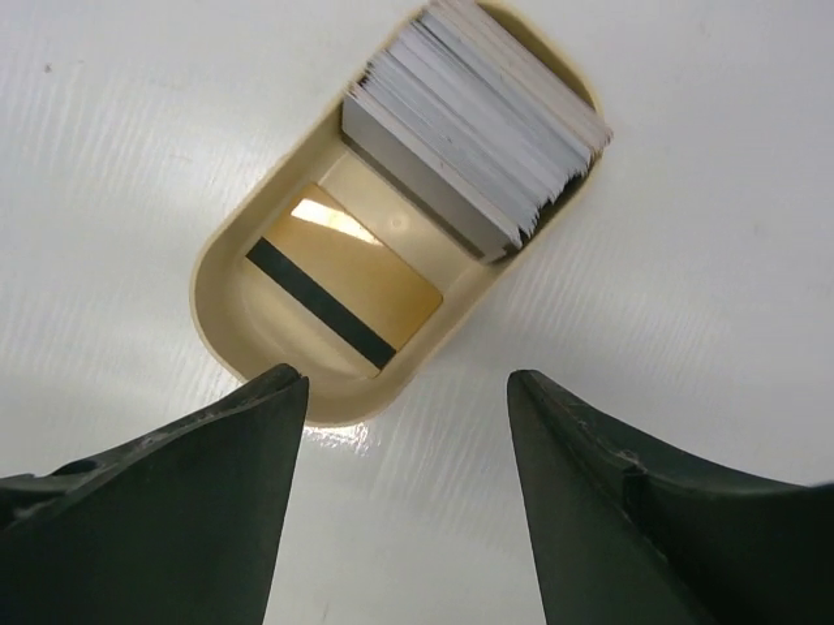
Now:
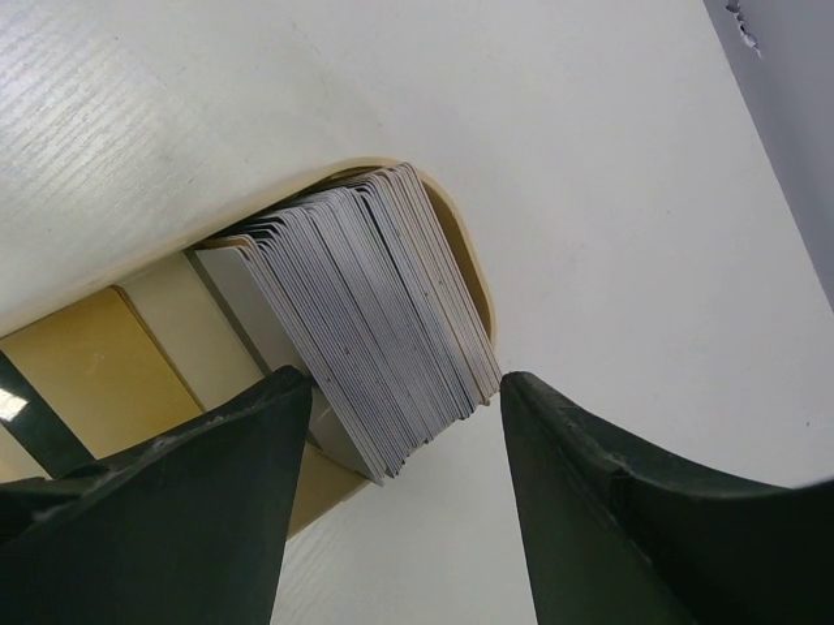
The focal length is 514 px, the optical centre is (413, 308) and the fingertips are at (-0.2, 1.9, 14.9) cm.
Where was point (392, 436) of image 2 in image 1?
[515, 200]
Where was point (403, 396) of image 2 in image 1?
[511, 163]
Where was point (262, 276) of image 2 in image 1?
[369, 105]
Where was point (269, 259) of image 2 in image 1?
[370, 92]
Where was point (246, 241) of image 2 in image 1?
[353, 85]
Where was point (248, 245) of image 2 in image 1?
[354, 88]
